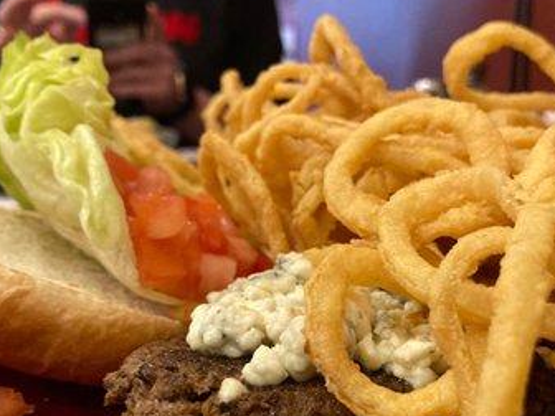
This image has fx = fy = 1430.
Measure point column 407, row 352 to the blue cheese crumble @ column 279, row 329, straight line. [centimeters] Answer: Around 3.1 cm, point to point.
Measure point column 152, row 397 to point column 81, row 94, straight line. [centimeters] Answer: Around 16.0 cm, point to point.
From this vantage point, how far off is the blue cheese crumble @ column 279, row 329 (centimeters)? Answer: That's 33.8 cm.
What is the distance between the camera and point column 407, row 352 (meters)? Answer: Roughly 0.336 m.
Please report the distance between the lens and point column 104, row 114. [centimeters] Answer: Close to 47.6 cm.
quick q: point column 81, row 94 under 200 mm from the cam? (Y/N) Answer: N
